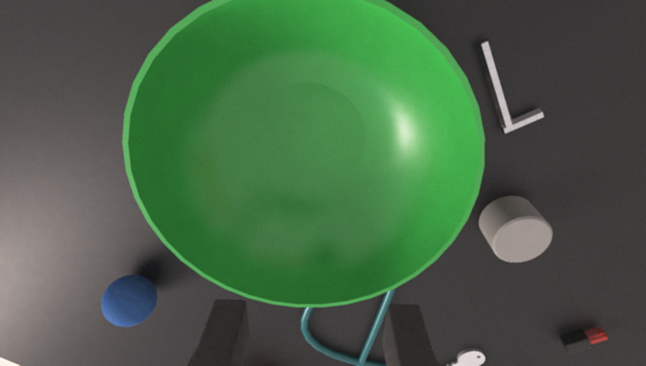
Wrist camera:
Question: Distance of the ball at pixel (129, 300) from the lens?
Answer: Approximately 29.7 centimeters

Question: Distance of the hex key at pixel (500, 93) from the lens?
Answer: Approximately 23.7 centimeters

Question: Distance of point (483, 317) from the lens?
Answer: Approximately 34.8 centimeters

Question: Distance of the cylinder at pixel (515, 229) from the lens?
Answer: Approximately 26.0 centimeters

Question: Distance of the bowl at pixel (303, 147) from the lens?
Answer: Approximately 26.2 centimeters

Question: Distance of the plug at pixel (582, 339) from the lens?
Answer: Approximately 34.3 centimeters

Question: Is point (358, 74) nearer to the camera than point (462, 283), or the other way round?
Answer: Point (358, 74)

